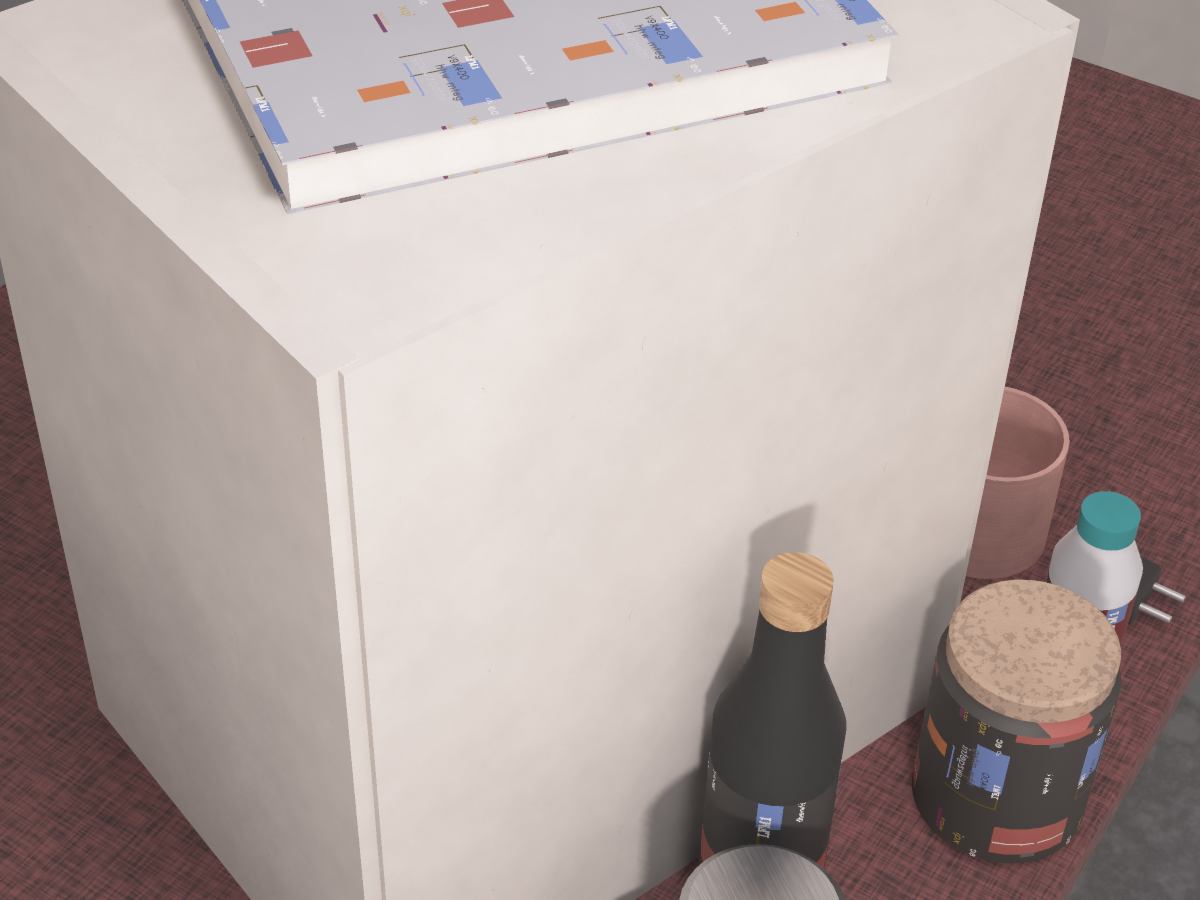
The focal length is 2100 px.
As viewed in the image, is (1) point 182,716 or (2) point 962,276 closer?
(2) point 962,276

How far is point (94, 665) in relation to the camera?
3.546 ft

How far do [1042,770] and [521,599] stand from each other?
312 mm

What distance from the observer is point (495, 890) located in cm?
93.8

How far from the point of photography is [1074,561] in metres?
1.08

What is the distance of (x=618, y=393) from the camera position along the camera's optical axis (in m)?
0.79

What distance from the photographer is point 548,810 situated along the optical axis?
92.8 centimetres

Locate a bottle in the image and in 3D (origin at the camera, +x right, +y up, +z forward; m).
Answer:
(779,724), at (0.078, -0.119, 0.908)

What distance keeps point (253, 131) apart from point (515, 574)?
195 mm

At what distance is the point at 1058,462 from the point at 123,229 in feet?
1.92

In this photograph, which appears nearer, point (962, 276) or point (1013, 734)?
point (962, 276)

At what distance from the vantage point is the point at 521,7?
0.81 meters

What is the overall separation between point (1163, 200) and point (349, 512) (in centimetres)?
90.5

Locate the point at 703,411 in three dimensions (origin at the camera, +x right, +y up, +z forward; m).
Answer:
(0.041, 0.015, 0.829)

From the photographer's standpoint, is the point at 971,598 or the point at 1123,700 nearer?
the point at 971,598

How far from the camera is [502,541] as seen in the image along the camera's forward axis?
0.79m

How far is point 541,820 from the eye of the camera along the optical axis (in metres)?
0.93

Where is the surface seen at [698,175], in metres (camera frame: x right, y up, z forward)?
(0.036, 0.101, 0.768)
